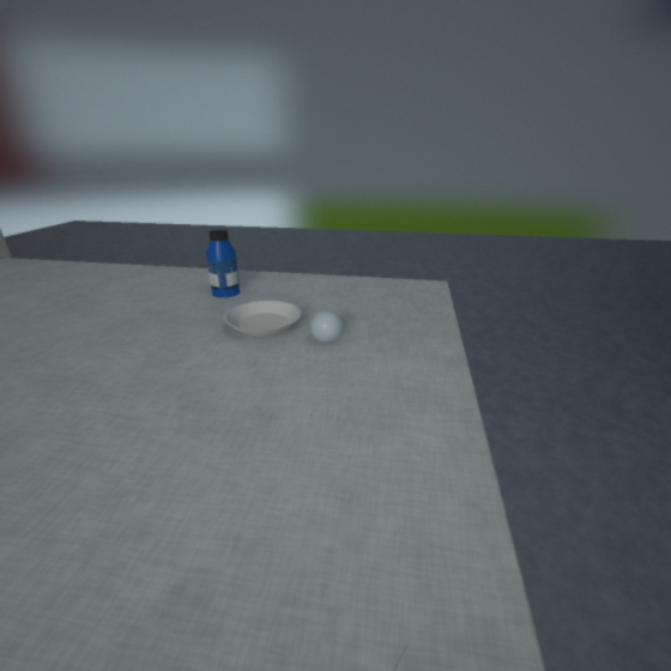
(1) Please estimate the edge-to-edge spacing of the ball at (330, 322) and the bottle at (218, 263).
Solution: 0.216 m
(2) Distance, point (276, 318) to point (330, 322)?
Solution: 0.122 m
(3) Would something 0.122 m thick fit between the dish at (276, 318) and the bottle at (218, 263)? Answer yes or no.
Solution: no
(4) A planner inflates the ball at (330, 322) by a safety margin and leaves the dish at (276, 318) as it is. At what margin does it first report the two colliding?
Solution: 0.029 m
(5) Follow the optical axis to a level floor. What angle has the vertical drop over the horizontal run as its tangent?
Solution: 26 degrees
